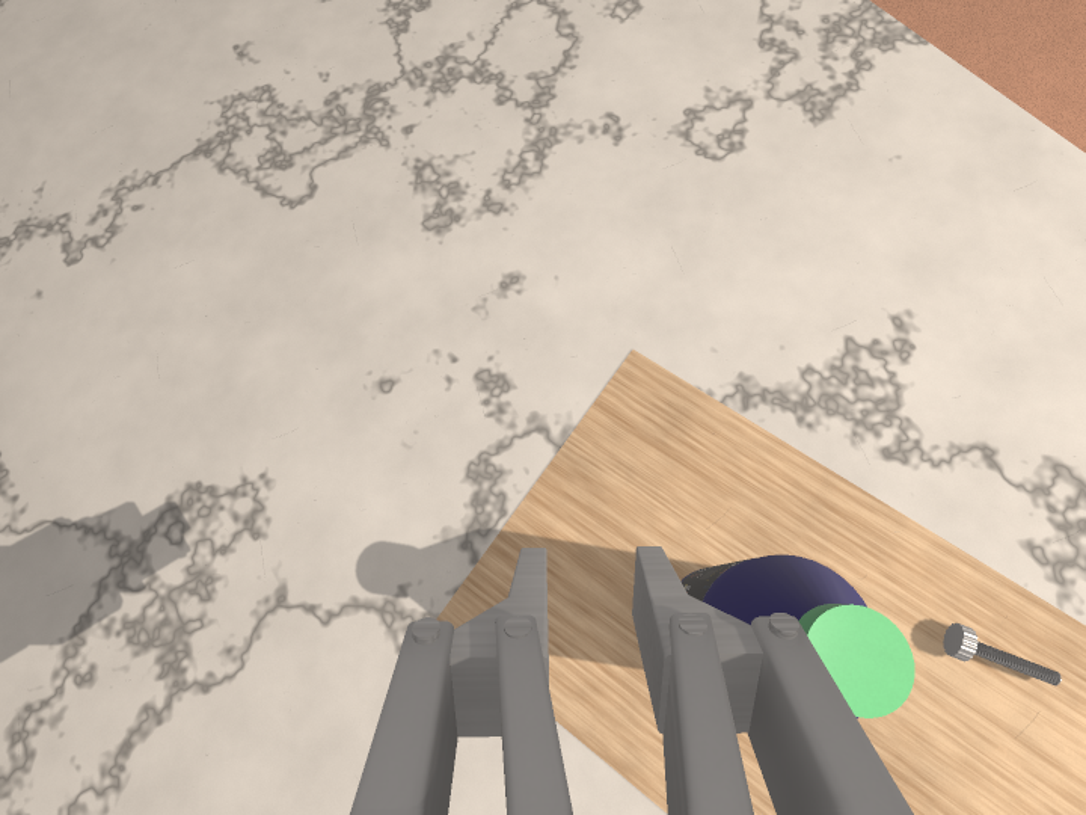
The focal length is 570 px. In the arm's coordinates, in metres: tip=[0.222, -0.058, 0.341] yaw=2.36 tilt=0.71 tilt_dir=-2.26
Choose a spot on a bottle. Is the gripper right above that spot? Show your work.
Bottle: at (834, 630)
Where the gripper would land if lowered straight down: (592, 587)
Error right in the picture ≈ 0.070 m
Error up in the picture ≈ -0.014 m
Picture right, in the arm's axes = (cos(yaw), sin(yaw)) = (cos(2.36), sin(2.36)) = (-0.710, 0.704)
Picture up, in the arm's axes = (-sin(yaw), cos(yaw)) = (-0.704, -0.710)
Move = error right * picture right + error up * picture up = 0.070 * (-0.710, 0.704) + (-0.014) * (-0.704, -0.710) = (-0.040, 0.059) m
Goal = tip + move = (0.222, -0.058) + (-0.040, 0.059) = (0.182, 0.001) m
Distance to move = sqrt((-0.040)^2 + 0.059^2) = 0.071 m
Lined up (within 0.02 m)? 0.071 >= 0.02, so no
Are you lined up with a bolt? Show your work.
Bolt: at (967, 645)
Where the gripper would land if lowered straight down: (592, 587)
Error right in the picture ≈ 0.205 m
Error up in the picture ≈ -0.033 m
Picture right, in the arm's axes = (cos(yaw), sin(yaw)) = (cos(2.36), sin(2.36)) = (-0.710, 0.704)
Picture up, in the arm's axes = (-sin(yaw), cos(yaw)) = (-0.704, -0.710)
Move = error right * picture right + error up * picture up = 0.205 * (-0.710, 0.704) + (-0.033) * (-0.704, -0.710) = (-0.122, 0.168) m
Goal = tip + move = (0.222, -0.058) + (-0.122, 0.168) = (0.100, 0.110) m
Distance to move = sqrt((-0.122)^2 + 0.168^2) = 0.208 m
Lined up (within 0.02 m)? 0.208 >= 0.02, so no
